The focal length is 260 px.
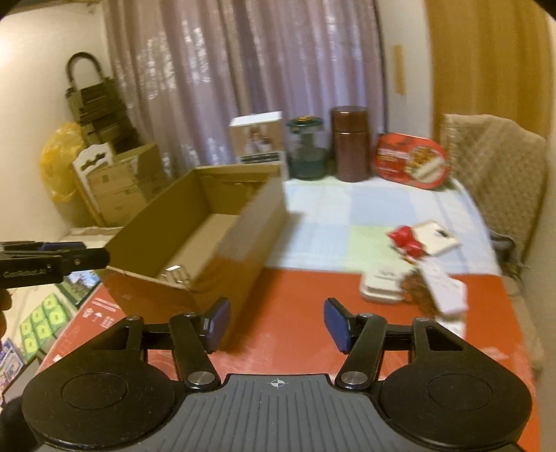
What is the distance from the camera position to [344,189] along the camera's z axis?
644mm

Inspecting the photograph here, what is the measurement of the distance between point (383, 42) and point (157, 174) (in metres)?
1.437

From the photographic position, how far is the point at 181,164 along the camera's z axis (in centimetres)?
185.9

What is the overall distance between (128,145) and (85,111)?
0.492 meters

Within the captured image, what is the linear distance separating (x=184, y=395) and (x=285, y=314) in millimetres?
330

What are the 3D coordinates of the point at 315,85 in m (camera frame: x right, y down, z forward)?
(0.218, -0.898, 1.302)

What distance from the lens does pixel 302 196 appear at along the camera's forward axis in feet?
2.109

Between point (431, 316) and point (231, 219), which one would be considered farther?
point (231, 219)

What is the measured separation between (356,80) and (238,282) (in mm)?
1426

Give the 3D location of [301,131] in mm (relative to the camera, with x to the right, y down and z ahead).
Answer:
(62, -281, 630)

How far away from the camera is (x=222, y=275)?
1.060 feet

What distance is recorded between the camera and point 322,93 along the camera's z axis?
4.364 feet

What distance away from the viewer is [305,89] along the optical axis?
1.325 meters

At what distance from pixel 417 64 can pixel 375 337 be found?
89.9 cm

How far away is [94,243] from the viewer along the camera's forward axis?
117.8 cm

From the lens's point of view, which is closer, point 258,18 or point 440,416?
point 440,416

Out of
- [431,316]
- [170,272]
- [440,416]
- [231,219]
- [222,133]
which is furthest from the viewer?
[222,133]

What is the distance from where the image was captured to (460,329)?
272 millimetres

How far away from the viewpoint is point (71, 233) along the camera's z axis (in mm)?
1337

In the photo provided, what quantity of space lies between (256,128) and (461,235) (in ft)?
1.799

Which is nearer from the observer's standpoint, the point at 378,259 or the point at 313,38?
the point at 378,259

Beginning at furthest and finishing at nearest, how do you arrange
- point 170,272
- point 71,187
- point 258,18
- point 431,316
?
point 71,187, point 258,18, point 170,272, point 431,316

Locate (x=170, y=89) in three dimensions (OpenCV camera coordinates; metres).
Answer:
(-0.737, -1.044, 1.468)
